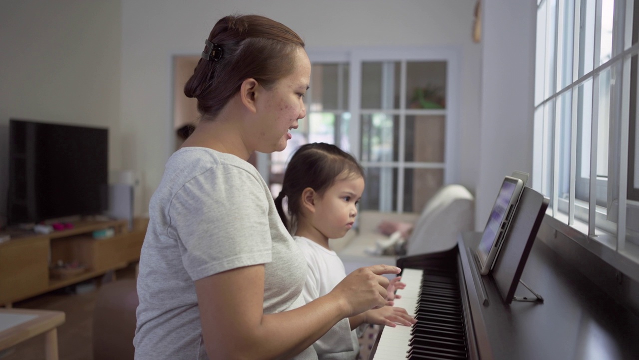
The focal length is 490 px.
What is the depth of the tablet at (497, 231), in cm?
115.0
